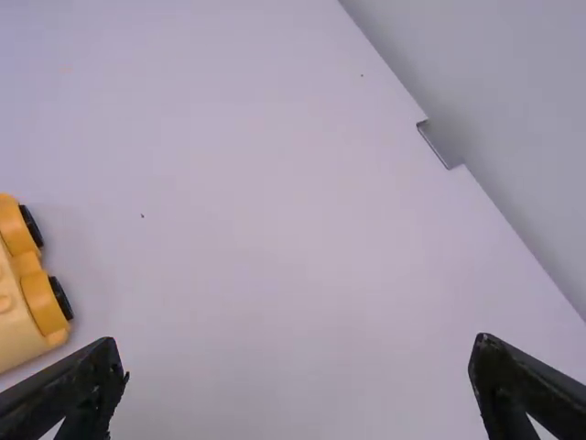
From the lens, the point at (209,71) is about 0.33 meters away.
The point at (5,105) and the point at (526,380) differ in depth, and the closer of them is the point at (526,380).
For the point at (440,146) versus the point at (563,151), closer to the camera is the point at (563,151).
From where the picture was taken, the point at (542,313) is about 0.35 meters away.
